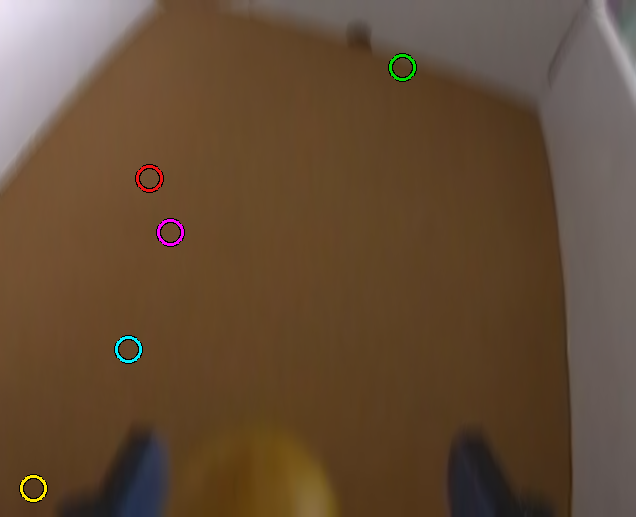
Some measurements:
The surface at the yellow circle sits 17.7 centimetres from the camera.
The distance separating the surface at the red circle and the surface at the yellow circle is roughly 15.5 centimetres.
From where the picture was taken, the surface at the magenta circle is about 26.0 centimetres away.
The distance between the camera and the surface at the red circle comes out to 27.8 centimetres.
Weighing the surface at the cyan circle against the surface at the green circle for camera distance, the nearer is the surface at the cyan circle.
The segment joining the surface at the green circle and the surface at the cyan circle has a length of 27.8 centimetres.
